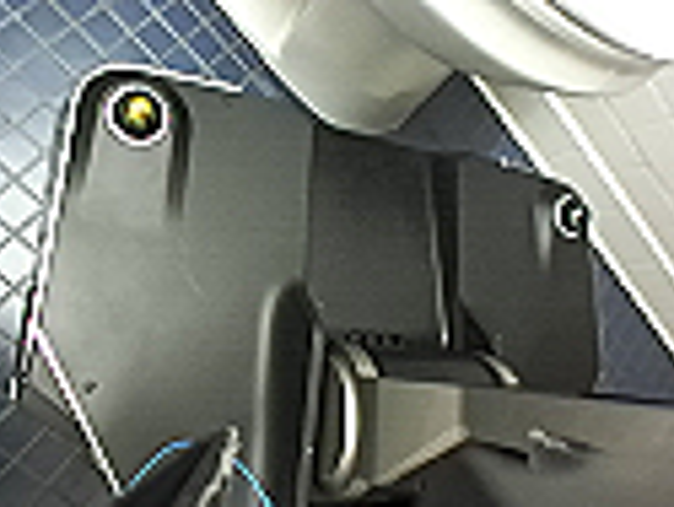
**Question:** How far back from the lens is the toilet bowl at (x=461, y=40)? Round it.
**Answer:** 0.42 meters

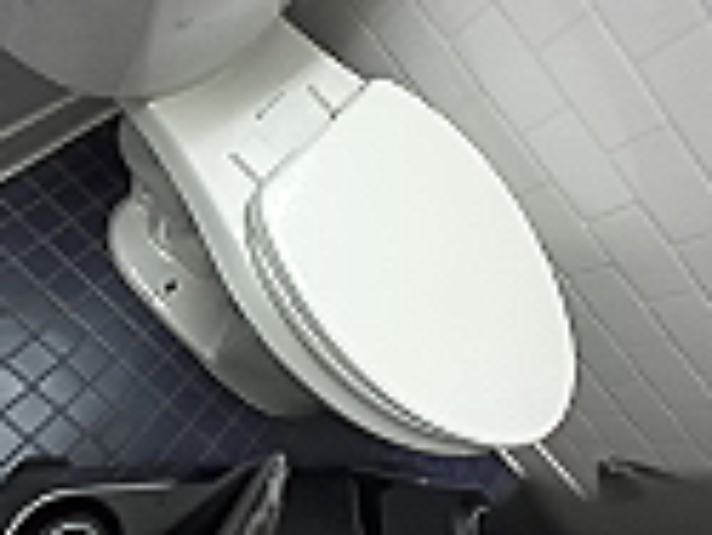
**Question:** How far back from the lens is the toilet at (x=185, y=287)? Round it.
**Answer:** 0.83 meters

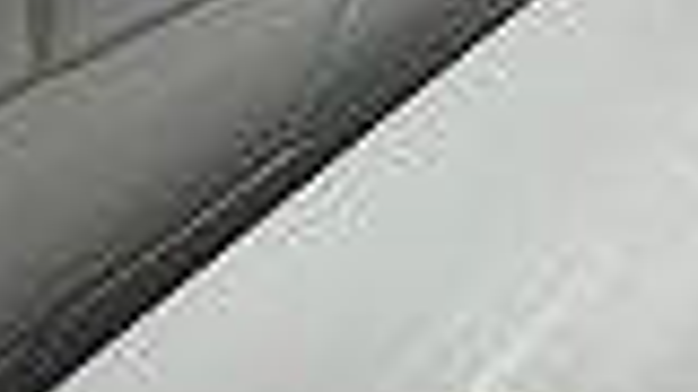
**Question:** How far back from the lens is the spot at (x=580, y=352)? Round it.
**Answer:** 0.19 meters

